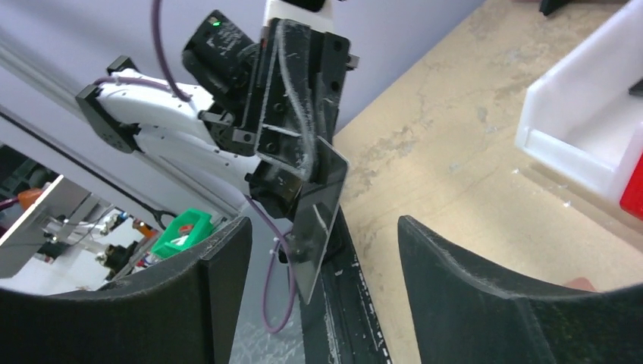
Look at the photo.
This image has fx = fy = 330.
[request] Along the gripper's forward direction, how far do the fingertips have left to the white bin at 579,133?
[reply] 178 millimetres
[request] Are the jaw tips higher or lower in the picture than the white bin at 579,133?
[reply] lower
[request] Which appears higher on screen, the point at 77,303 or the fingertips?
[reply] the fingertips
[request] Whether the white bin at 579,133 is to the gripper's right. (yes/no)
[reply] yes
